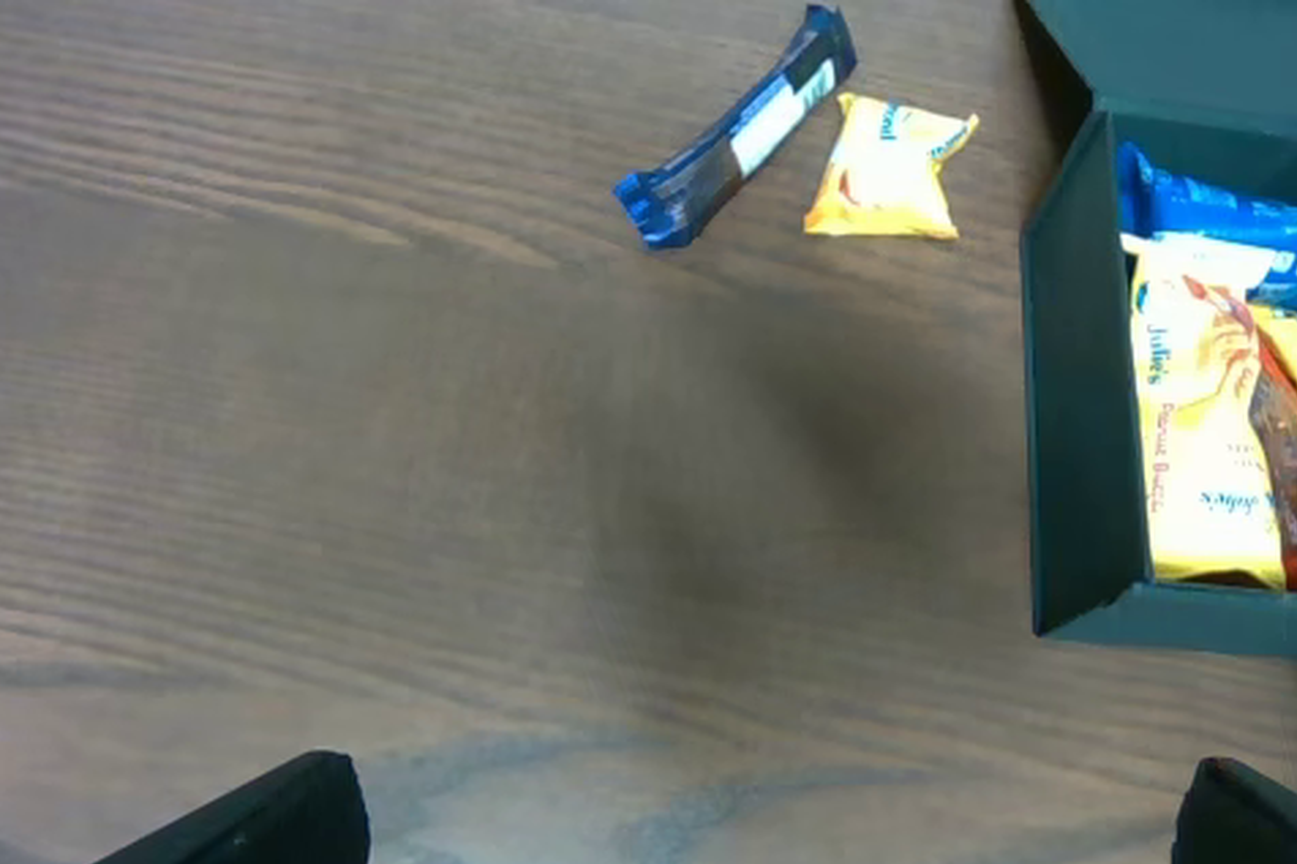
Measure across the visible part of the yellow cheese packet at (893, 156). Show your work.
Real span ≈ 5.4 cm
Edges: (880, 234), (902, 108)
Apparent span = √((902 - 880)² + (234 - 108)²) = 128 px
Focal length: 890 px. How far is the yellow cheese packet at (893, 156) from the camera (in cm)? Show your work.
Depth = focal length · real span / apparent span = 890 · 5.4 / 128 = 37.5 cm
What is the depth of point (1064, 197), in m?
0.346
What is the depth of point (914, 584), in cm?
33.3
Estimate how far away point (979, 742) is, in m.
0.315
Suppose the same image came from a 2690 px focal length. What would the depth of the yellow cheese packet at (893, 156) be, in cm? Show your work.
Depth = focal length · real span / apparent span = 2690 · 5.4 / 128 = 113.5 cm
